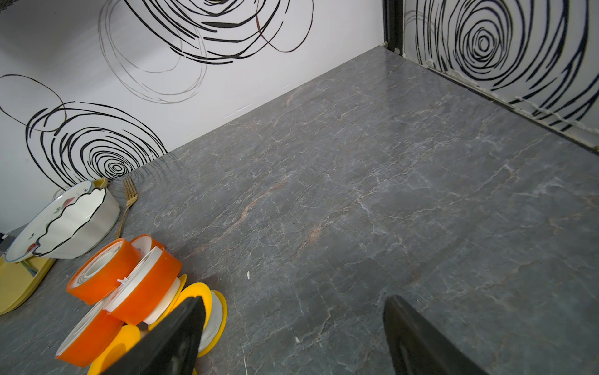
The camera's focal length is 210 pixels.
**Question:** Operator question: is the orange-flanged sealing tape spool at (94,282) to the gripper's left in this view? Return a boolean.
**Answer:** true

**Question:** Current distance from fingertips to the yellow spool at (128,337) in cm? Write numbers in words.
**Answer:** twenty-three centimetres

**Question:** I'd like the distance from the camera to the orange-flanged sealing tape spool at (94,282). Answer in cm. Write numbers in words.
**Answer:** twenty-three centimetres

